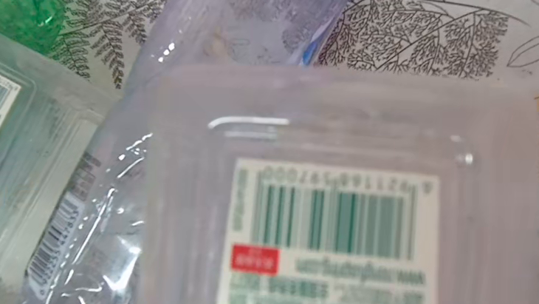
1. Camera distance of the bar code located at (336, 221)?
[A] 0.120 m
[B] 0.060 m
B
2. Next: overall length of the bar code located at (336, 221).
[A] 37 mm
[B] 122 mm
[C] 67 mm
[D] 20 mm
D
